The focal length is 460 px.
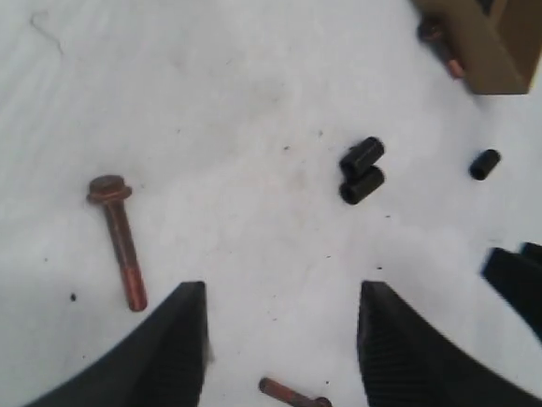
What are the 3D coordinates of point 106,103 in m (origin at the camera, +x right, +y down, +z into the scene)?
(-0.080, -0.048, 0.224)

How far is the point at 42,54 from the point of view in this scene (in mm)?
204

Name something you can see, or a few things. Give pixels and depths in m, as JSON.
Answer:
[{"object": "cardboard box", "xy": [489, 41], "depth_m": 0.370}]

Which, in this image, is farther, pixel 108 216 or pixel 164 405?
pixel 108 216

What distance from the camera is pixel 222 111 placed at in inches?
10.46

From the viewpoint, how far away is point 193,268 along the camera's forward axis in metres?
0.268

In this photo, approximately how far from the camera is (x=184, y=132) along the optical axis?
0.252m

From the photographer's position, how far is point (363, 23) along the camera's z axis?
0.332 metres

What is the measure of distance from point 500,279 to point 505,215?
27.3 cm

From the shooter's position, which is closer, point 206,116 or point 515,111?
point 206,116

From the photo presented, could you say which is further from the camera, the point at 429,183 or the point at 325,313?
the point at 429,183

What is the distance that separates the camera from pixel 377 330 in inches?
3.99

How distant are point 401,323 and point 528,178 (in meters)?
0.533

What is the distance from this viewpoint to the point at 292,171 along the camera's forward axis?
12.08 inches

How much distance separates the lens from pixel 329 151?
12.84 inches

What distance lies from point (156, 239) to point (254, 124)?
0.297ft

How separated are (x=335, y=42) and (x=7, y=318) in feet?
0.826

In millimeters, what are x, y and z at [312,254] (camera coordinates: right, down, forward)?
(30, 36, 329)
